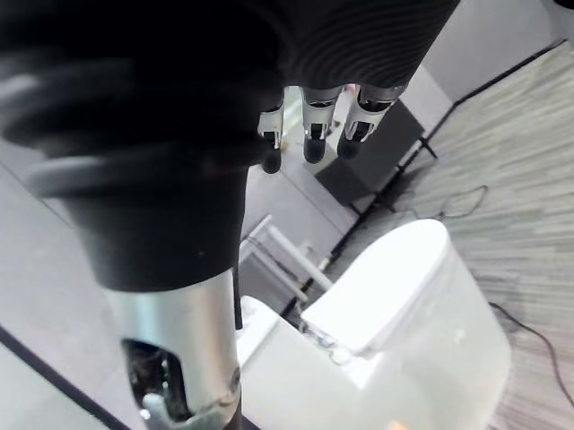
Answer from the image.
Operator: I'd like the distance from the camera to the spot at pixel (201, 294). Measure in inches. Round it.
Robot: Estimated at 3 inches.
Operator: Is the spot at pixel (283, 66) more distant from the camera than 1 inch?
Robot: Yes
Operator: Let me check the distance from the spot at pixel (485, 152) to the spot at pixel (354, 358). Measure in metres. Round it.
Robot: It comes to 1.43 metres.
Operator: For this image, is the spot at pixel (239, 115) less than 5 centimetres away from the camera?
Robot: No
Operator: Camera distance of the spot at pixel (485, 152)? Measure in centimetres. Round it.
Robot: Estimated at 142 centimetres.
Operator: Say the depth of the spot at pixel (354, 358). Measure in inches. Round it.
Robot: About 22 inches.
